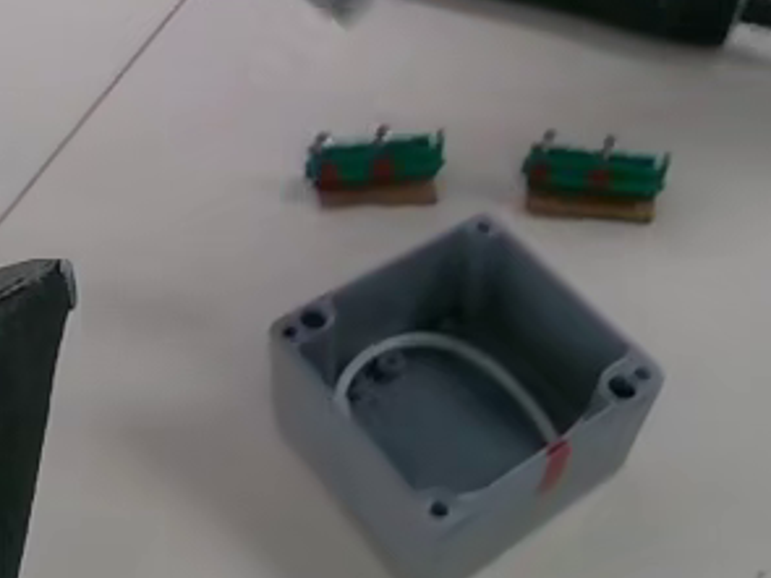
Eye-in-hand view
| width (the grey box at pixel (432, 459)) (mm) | 85 |
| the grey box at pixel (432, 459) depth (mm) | 288 |
